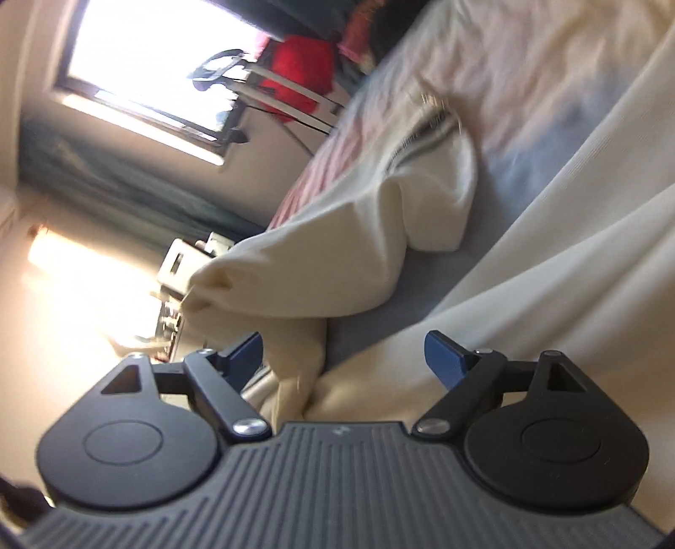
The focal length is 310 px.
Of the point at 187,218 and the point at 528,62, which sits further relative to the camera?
the point at 187,218

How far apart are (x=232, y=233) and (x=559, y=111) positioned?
2.00m

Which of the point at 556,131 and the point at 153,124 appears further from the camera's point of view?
the point at 153,124

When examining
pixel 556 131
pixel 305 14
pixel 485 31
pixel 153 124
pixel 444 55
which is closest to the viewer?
pixel 556 131

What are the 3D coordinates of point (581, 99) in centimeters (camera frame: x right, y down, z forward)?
(16.5, -11.5, 14.6)

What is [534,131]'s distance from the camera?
18.2 centimetres

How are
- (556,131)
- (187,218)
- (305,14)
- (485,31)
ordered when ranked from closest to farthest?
(556,131) → (485,31) → (305,14) → (187,218)

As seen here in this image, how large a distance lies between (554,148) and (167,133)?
6.594 feet

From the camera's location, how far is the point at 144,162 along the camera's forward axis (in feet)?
5.34

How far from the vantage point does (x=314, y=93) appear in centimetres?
107.1

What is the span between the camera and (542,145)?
0.571 feet

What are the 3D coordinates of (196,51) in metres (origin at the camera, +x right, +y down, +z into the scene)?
(-0.789, -1.145, 1.251)

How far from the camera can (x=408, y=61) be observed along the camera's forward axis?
1.261ft

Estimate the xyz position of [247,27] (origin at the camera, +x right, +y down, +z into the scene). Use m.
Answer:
(-0.475, -1.181, 1.170)

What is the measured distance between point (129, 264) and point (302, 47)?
5.873ft

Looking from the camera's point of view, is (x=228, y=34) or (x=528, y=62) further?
(x=228, y=34)

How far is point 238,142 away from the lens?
1.58 meters

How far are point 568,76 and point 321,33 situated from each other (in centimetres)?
131.3

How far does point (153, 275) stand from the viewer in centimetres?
189.3

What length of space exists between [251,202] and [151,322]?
101.2 centimetres

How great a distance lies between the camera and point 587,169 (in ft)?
0.44

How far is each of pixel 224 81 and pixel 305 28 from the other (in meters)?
0.55

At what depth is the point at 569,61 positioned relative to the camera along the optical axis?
0.16 meters
